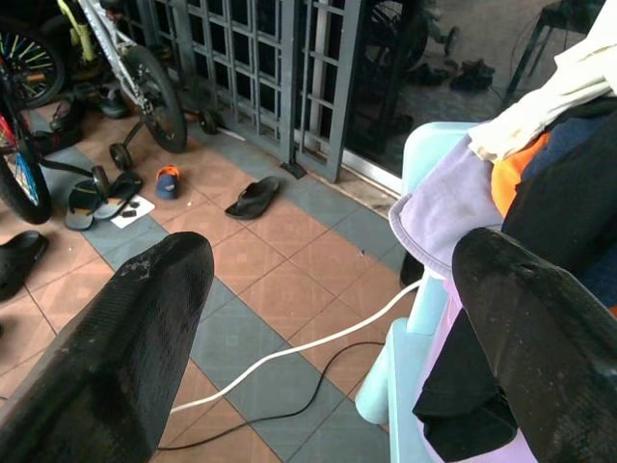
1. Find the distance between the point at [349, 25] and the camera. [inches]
40.5 in.
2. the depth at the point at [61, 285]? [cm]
102.6 cm.
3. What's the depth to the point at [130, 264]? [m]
0.076 m.
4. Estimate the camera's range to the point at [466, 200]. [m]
0.352 m.
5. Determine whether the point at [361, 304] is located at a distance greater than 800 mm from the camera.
Yes.
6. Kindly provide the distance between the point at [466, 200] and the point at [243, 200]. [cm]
95.4 cm.
